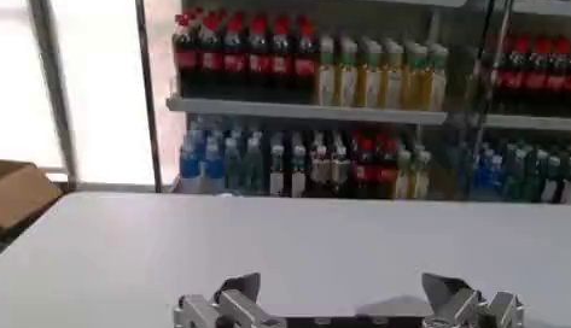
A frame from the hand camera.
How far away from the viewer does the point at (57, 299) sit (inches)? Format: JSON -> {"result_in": 14.4}
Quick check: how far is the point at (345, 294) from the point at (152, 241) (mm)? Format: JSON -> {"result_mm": 223}
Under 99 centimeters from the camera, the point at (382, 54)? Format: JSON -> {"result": false}
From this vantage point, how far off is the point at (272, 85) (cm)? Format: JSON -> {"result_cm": 127.1}
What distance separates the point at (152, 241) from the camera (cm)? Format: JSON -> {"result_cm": 45.4}
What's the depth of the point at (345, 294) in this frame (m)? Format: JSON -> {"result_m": 0.377}
